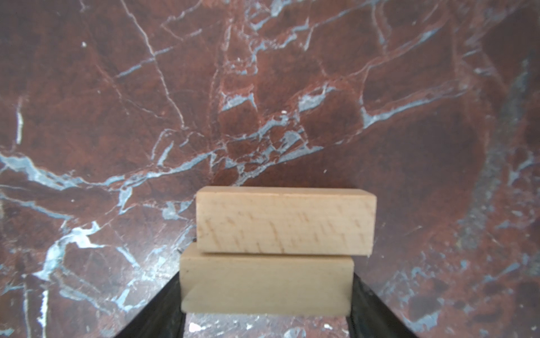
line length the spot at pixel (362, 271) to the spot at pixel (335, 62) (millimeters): 97
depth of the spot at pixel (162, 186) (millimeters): 93
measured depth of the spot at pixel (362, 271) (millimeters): 98
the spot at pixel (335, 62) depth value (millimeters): 87
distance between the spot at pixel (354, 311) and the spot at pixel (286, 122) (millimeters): 82
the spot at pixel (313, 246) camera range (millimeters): 81
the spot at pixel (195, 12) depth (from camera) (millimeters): 85
